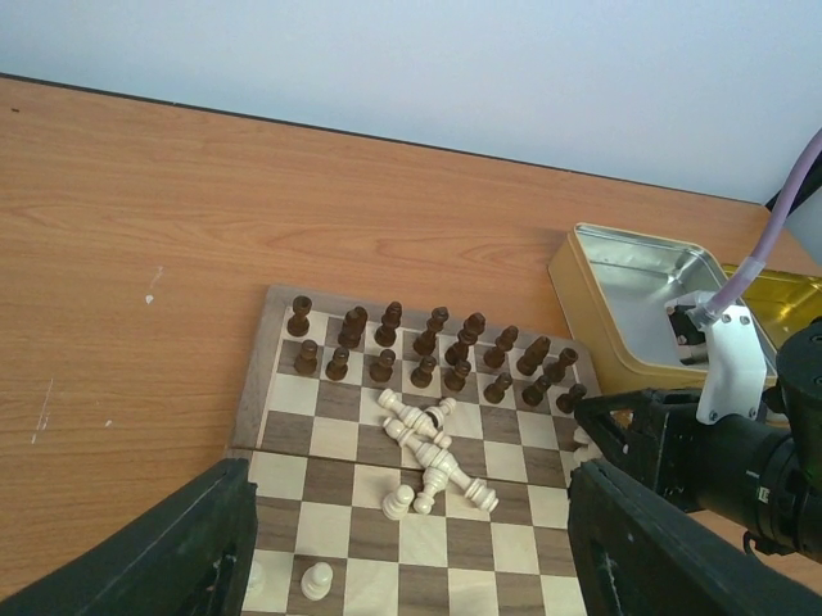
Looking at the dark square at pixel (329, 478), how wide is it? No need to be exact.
About 3 centimeters

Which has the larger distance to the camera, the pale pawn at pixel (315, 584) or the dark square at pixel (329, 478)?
The dark square

